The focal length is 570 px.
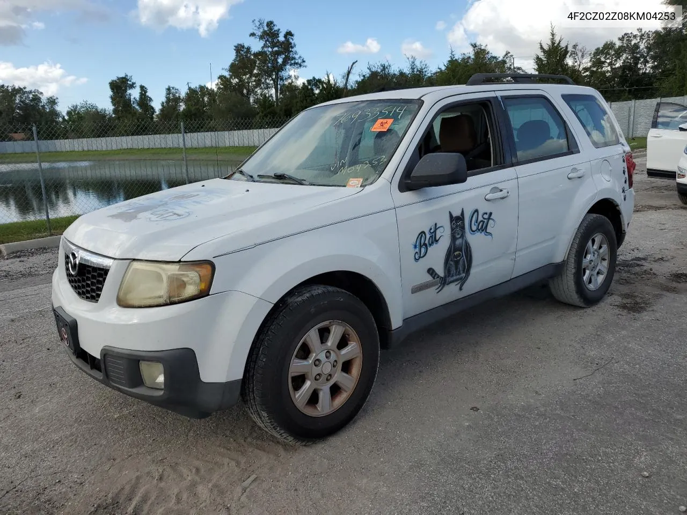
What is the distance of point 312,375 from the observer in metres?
2.90

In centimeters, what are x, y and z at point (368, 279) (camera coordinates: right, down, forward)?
(14, 12, 311)

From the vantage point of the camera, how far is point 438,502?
8.26ft

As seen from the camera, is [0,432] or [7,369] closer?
[0,432]

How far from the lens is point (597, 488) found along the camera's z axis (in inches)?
101

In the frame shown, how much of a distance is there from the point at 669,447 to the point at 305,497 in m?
1.85

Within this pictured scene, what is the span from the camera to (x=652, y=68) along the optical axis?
54.0 meters

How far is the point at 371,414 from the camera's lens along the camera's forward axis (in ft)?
10.8

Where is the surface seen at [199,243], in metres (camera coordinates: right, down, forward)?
(-0.65, -0.06, 2.56)

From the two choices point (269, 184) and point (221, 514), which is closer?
point (221, 514)

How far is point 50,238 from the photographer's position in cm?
858

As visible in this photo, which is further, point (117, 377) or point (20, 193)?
point (20, 193)

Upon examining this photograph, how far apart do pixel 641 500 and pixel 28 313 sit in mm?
5097

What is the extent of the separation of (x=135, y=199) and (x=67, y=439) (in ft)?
4.86

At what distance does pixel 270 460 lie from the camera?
289 centimetres

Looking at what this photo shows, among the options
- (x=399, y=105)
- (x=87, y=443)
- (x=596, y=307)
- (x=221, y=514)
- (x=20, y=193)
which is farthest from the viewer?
(x=20, y=193)

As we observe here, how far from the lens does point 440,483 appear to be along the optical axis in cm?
265

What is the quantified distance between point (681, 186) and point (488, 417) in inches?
305

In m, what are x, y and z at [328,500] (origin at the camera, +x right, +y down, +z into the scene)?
(-0.07, 1.10, 2.56)

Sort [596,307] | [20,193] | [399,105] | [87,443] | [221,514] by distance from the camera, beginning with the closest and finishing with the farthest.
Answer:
[221,514], [87,443], [399,105], [596,307], [20,193]

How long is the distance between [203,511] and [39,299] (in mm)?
4063

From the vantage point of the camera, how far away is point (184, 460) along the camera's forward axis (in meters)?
2.93

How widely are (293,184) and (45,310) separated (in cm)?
321
